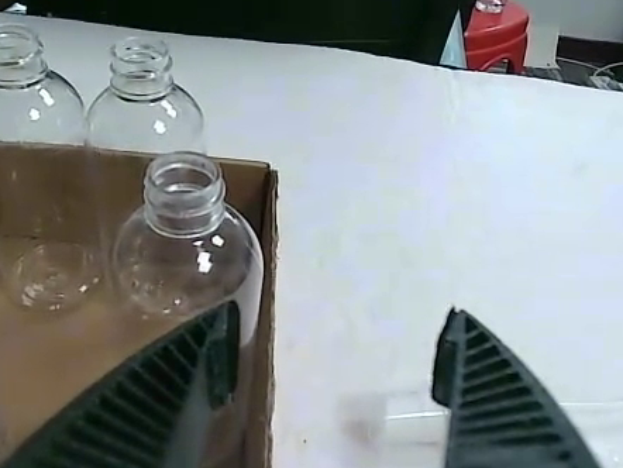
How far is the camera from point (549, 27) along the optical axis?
2074 millimetres

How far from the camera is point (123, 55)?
0.621 ft

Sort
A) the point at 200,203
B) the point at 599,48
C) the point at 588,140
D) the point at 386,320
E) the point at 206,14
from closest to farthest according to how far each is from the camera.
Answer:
the point at 200,203 → the point at 386,320 → the point at 588,140 → the point at 206,14 → the point at 599,48

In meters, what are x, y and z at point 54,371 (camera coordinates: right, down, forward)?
(-0.095, 0.051, 0.231)

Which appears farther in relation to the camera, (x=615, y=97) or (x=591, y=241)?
(x=615, y=97)

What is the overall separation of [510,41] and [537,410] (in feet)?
4.625

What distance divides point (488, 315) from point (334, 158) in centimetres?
12.2

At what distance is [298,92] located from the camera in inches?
15.64

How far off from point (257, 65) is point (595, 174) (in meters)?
0.216

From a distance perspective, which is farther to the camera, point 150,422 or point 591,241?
point 591,241

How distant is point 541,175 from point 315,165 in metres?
0.129

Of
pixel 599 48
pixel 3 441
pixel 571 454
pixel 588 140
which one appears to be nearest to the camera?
pixel 571 454

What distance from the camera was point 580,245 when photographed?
1.069ft

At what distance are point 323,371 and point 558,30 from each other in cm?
211.6

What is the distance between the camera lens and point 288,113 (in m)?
0.378

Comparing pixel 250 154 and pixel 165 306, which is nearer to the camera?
pixel 165 306

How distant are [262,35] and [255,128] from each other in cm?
28.6

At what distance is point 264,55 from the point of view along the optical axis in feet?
1.396

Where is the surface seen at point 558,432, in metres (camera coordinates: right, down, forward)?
(0.035, 0.028, 0.093)

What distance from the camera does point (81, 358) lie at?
0.237m

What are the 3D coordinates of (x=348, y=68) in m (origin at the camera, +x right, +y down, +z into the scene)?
(0.025, -0.111, 0.426)

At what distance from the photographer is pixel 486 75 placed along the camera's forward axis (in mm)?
442

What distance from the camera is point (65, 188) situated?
0.224 m
